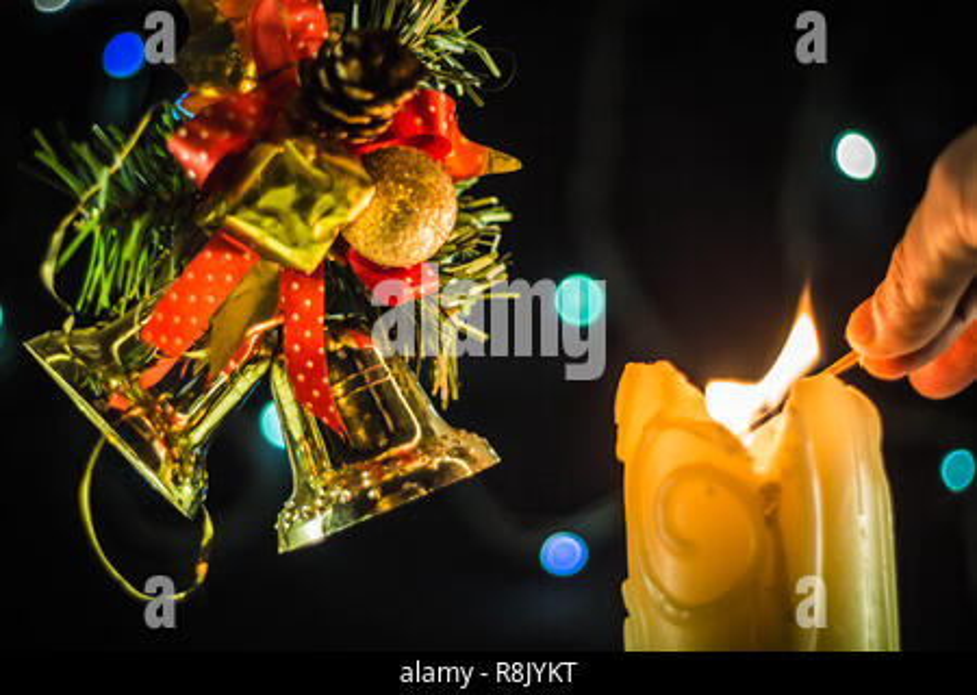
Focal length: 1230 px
- farther from camera (the pair of gold bells at pixel column 318, row 457 vs the lit candle): The pair of gold bells
- range the spot at pixel column 207, row 270 to the spot at pixel column 949, row 246: 16.8 cm
- depth reading for the golden bell ornament at pixel column 146, row 407: 30.4 cm
- line length the golden bell ornament at pixel column 146, row 407 to the pair of gold bells at pixel column 318, row 457: 4.6 cm
- depth of the spot at pixel column 949, row 246: 26.9 cm
- the spot at pixel column 207, row 270 depth (from camera): 29.1 cm
